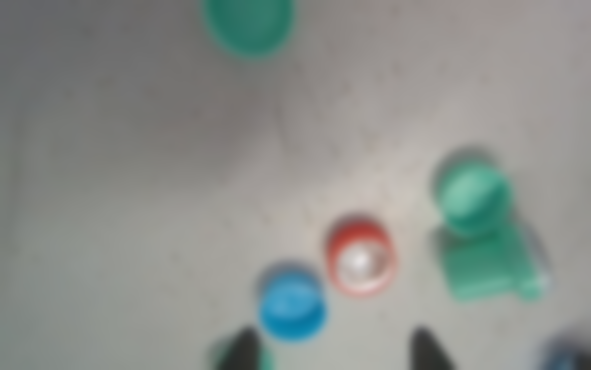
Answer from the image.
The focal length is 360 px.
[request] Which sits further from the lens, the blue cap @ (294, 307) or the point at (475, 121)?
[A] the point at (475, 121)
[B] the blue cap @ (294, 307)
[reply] B
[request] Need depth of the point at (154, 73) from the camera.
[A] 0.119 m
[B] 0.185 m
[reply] A
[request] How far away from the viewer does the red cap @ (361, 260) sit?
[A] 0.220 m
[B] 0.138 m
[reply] B
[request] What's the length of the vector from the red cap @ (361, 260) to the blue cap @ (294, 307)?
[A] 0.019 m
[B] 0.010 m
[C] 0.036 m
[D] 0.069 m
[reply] C
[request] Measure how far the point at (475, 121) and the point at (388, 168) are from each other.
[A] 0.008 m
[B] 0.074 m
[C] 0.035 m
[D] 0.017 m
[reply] C
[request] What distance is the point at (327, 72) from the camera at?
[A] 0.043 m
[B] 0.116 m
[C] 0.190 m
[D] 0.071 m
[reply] B
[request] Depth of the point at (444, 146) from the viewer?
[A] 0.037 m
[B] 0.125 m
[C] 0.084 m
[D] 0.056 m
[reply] B
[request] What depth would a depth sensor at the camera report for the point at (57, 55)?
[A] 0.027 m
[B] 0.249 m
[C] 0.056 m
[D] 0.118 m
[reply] D
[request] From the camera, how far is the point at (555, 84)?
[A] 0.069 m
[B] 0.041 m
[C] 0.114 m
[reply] C
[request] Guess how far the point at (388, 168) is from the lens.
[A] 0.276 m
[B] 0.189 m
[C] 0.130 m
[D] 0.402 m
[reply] C
